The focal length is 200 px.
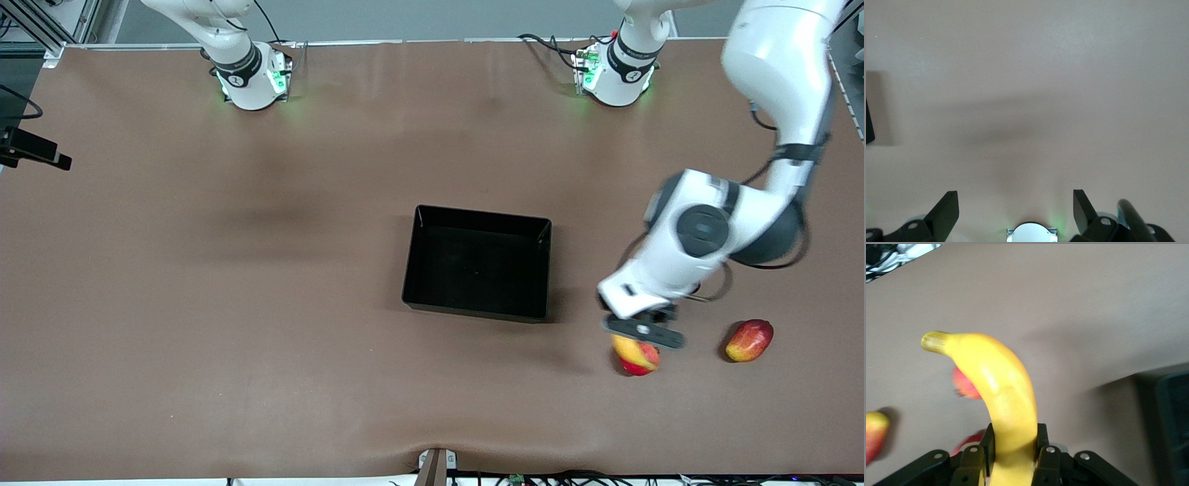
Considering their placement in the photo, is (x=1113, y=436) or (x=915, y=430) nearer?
(x=1113, y=436)

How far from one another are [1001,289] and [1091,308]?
15.4 centimetres

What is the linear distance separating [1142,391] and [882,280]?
48.6cm

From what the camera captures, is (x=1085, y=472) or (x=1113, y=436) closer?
(x=1085, y=472)

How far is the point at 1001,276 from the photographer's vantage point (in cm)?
33.1

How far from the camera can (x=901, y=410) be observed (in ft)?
1.222

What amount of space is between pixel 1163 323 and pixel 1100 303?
0.101 m

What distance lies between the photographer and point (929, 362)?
14.11 inches

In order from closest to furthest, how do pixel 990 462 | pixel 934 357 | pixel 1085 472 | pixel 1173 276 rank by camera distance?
1. pixel 1085 472
2. pixel 990 462
3. pixel 1173 276
4. pixel 934 357

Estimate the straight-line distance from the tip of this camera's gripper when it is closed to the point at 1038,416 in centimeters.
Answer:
17.7

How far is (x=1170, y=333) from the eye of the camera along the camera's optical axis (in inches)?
11.85

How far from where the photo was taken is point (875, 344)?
37.2 cm

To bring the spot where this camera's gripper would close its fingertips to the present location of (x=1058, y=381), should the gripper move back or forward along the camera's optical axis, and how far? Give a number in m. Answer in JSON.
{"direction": "forward", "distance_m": 0.165}

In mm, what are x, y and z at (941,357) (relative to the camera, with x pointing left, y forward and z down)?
(159, 355, -18)

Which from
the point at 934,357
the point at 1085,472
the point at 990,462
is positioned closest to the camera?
the point at 1085,472

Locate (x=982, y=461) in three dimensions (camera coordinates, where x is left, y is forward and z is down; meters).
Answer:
(0.025, 0.106, 0.051)

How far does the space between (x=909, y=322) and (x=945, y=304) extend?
80 mm

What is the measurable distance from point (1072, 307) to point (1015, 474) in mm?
263

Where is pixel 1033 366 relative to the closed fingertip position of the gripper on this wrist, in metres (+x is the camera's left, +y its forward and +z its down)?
(-0.018, 0.169, -0.064)

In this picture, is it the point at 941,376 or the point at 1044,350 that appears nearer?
the point at 1044,350

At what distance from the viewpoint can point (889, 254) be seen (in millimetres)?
360

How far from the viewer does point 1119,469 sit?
0.326m

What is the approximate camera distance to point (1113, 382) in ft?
1.041

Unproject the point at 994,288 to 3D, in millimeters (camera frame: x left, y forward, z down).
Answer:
(59, 334, -136)

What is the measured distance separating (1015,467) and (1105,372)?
23.3 centimetres

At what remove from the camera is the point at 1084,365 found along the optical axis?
322 mm

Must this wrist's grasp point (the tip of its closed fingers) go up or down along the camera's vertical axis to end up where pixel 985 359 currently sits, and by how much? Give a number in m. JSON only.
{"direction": "up", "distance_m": 0.067}
